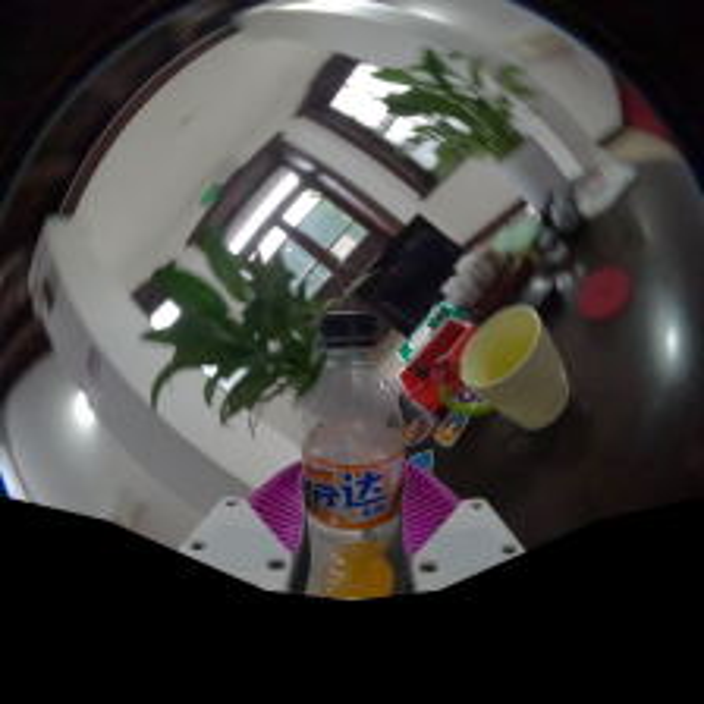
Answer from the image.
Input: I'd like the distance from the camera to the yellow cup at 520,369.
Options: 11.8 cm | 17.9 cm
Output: 17.9 cm
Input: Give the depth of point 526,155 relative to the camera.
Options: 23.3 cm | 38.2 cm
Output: 38.2 cm
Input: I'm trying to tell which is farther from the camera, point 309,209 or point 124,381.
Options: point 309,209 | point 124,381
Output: point 309,209
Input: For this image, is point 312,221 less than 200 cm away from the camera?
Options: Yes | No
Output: No
